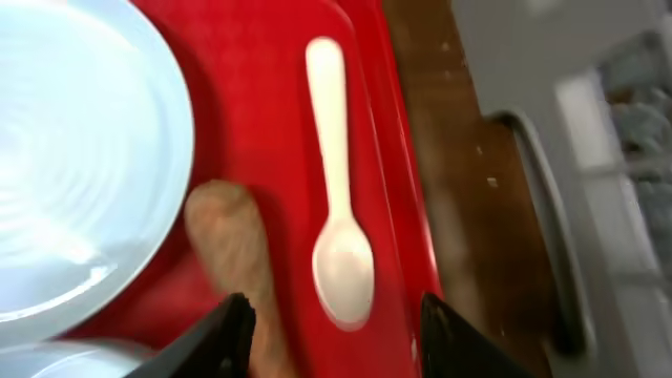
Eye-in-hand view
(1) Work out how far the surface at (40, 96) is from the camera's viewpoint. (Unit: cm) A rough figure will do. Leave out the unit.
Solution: 17
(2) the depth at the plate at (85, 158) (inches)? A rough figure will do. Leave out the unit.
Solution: 7
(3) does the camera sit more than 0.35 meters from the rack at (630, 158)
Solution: No
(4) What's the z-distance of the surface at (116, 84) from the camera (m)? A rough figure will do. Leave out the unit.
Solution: 0.17
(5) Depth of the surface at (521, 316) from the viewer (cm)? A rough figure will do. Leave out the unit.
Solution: 21
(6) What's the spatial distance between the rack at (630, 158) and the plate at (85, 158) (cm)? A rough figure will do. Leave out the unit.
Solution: 26
